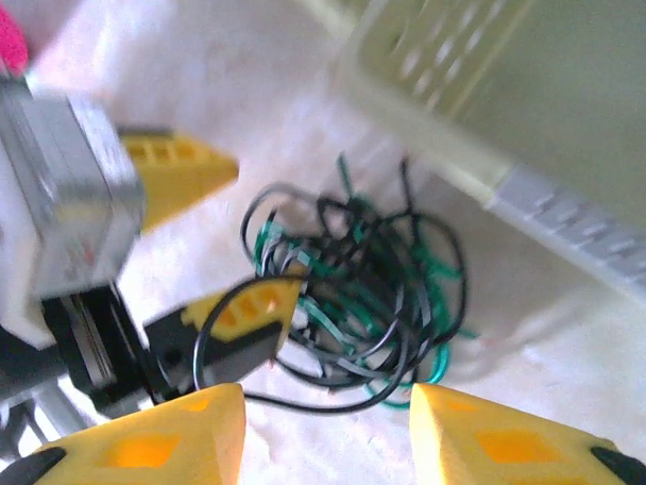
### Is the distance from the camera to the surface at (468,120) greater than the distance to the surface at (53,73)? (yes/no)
No.

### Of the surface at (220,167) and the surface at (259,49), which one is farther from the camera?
surface at (259,49)

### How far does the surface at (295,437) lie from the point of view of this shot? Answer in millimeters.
212

